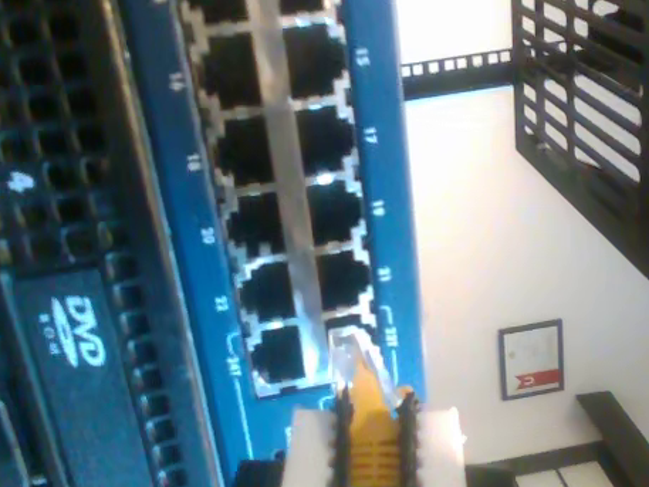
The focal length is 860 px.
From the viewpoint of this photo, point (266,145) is 15 centimeters away.
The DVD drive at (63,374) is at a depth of 15 centimeters.
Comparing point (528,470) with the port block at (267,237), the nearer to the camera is the port block at (267,237).
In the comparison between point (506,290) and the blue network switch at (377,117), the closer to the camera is the blue network switch at (377,117).
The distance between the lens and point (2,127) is 13 centimeters.
